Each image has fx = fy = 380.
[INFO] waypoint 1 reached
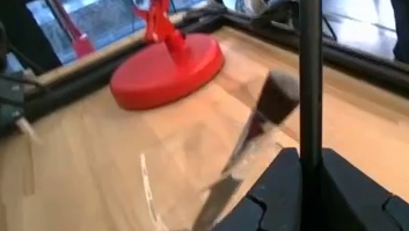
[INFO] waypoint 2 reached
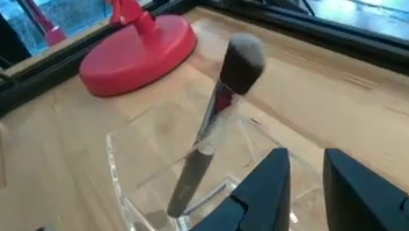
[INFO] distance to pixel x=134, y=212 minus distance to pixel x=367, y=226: 22.0 centimeters.
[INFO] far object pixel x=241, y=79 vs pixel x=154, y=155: Pixel x=154, y=155.
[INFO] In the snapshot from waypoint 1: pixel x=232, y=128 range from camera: 36.2 centimeters.
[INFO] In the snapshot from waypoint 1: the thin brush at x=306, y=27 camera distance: 9.3 centimeters.
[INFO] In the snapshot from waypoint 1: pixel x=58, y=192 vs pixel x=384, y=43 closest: Pixel x=58, y=192.
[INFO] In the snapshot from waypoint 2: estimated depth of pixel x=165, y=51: 43.9 centimeters.
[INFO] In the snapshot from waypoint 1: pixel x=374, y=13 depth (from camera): 231.8 centimeters.
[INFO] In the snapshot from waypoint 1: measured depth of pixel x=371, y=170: 25.4 centimeters.
